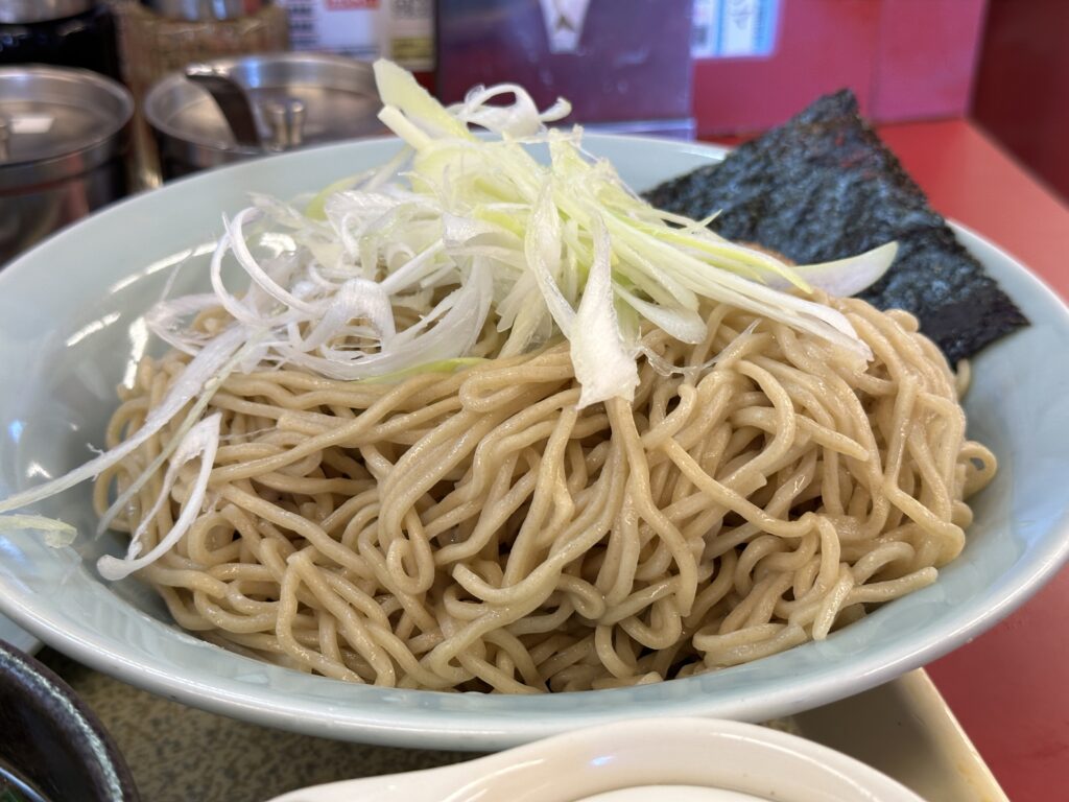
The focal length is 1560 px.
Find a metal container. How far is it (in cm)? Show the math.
Pixel: (270, 102)
Opposite edges: (152, 128), (373, 88)
Apparent span = sqrt((373 - 152)**2 + (128 - 88)**2) = 225 px
Real span ~ 7.2 cm
Distance from the camera = focal length * real span / apparent span = 1560 * 7.2 / 225 = 49.9 cm
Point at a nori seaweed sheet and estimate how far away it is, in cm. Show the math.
Pixel: (850, 215)
Opposite edges: (731, 154), (1026, 324)
Apparent span = sqrt((1026 - 731)**2 + (324 - 154)**2) = 340 px
Real span ~ 8.8 cm
Distance from the camera = focal length * real span / apparent span = 1560 * 8.8 / 340 = 40.4 cm
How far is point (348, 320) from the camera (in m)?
0.334
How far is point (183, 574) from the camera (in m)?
0.326
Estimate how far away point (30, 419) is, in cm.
34.5
